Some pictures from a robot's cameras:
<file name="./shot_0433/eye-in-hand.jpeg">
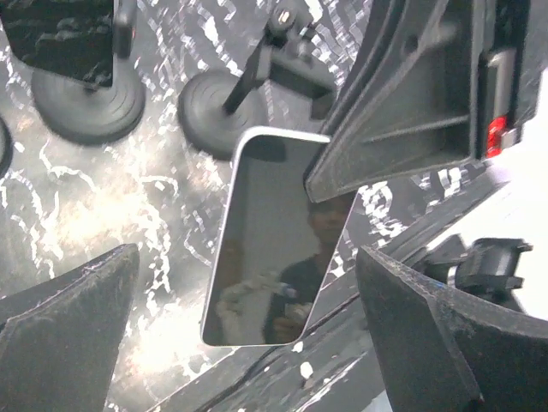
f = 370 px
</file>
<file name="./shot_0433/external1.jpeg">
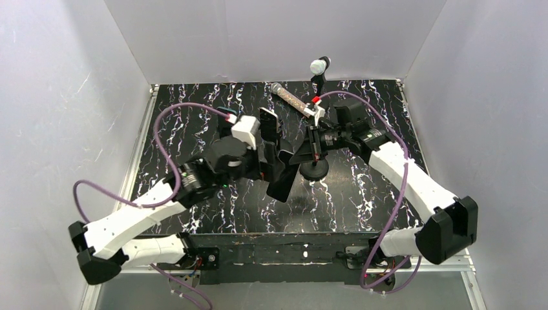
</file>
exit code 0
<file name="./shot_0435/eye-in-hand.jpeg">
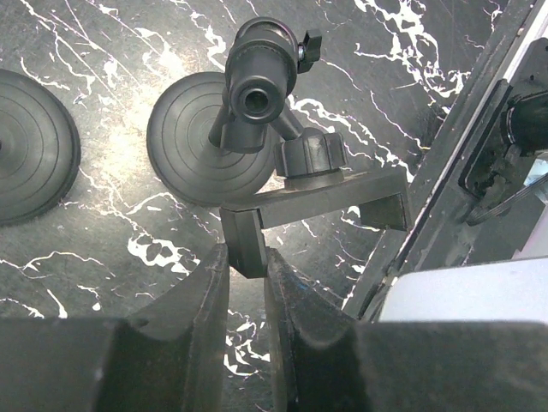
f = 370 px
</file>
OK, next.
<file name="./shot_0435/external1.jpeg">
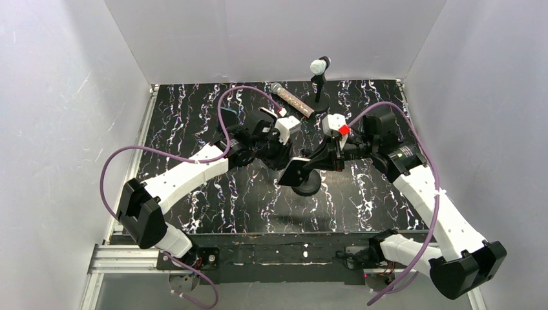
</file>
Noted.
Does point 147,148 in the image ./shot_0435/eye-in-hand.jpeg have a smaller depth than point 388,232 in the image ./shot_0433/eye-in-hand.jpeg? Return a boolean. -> true
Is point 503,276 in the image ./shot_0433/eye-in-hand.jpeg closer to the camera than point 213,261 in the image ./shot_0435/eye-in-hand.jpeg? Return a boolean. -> false
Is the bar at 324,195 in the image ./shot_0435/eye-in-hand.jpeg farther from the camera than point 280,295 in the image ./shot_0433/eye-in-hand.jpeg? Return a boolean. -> false
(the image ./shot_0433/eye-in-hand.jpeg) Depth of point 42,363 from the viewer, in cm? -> approx. 7.8 centimetres
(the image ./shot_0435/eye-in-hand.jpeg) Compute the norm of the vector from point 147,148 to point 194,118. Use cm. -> approx. 4.7 centimetres
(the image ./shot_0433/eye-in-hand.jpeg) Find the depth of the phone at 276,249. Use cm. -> approx. 20.8 centimetres
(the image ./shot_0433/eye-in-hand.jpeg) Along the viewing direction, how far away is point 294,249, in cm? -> approx. 21.2 centimetres
